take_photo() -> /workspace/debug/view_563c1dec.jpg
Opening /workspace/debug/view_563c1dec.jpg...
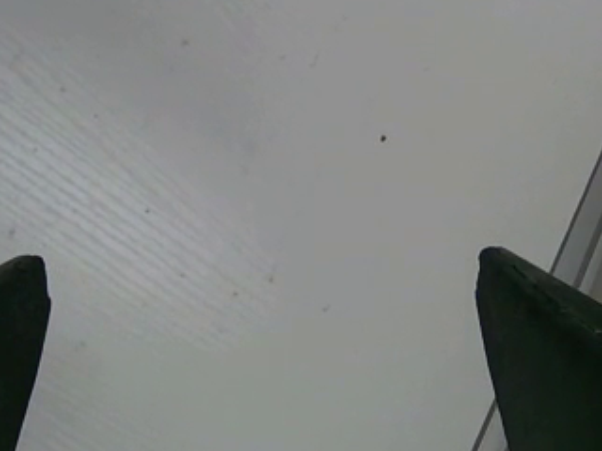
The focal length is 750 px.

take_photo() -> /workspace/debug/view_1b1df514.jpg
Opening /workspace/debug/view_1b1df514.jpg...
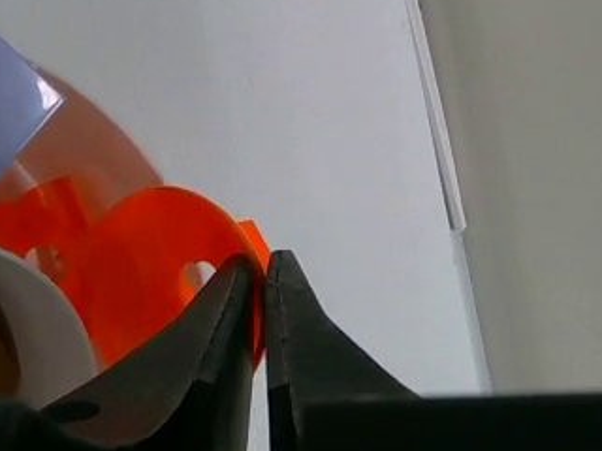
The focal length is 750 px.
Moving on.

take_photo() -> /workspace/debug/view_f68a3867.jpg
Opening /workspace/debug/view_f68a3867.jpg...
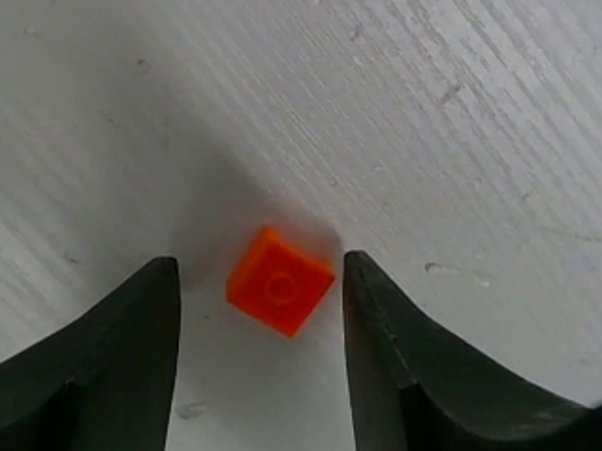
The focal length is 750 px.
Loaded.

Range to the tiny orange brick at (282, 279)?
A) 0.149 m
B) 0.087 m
A
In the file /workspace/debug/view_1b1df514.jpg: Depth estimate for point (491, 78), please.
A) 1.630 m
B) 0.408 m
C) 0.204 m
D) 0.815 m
B
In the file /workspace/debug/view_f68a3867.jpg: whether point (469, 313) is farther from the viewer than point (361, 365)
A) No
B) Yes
B
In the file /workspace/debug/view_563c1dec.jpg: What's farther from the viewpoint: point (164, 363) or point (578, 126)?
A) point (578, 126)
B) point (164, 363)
A
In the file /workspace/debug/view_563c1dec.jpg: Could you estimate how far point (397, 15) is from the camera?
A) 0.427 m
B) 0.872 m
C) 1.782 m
A
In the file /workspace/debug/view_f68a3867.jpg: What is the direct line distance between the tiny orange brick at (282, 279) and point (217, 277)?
0.015 m
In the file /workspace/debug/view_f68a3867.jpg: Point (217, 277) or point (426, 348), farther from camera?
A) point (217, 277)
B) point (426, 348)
A
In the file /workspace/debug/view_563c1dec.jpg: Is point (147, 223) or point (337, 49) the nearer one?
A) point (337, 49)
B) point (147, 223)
B
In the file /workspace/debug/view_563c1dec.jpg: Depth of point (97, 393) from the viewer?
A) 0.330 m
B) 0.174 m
A
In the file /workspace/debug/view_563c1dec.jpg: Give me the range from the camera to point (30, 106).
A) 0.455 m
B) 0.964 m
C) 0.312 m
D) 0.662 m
C
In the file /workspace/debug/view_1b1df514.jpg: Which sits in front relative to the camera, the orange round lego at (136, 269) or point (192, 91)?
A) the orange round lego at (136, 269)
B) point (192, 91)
A
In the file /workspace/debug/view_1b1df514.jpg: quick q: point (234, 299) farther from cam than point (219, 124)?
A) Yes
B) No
B
